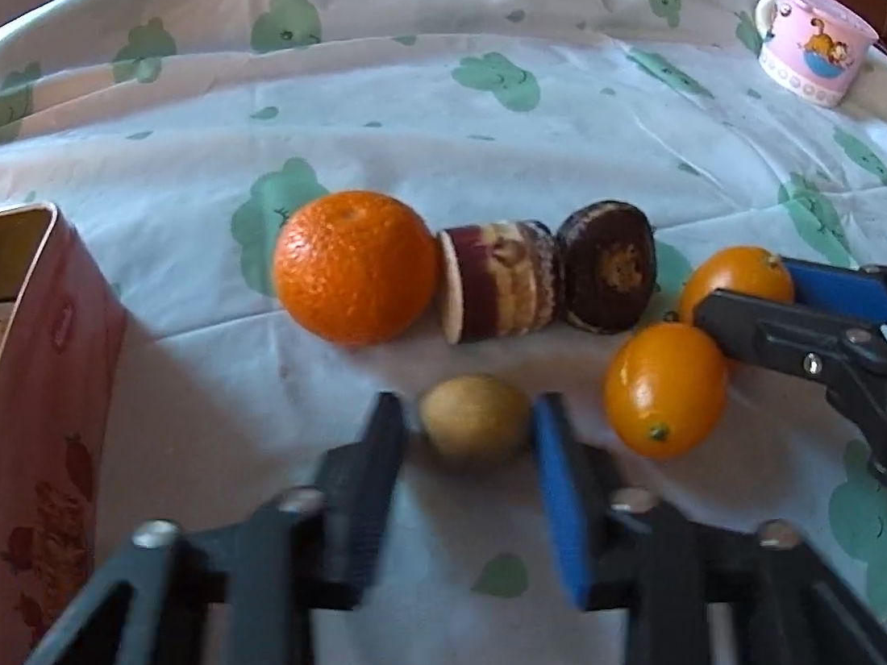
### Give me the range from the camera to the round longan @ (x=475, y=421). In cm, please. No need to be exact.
11 cm

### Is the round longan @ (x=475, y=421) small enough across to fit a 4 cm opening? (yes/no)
yes

